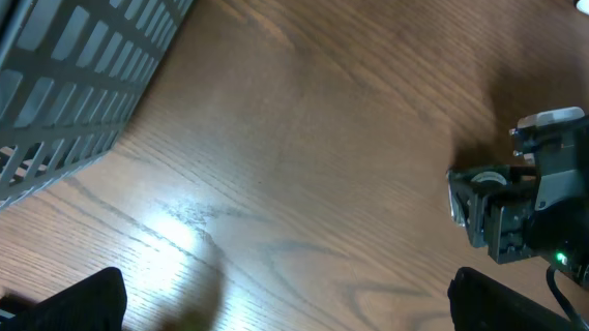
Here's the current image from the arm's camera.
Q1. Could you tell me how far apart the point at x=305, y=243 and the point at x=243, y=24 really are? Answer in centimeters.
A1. 25.4

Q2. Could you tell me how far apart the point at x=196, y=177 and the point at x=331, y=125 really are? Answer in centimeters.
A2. 16.2

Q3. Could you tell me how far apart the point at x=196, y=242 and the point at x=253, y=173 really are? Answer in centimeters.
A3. 10.2

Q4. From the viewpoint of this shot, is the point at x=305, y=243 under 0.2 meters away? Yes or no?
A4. No

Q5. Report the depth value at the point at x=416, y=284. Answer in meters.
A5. 0.416

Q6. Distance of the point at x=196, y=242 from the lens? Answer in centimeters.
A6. 37.8

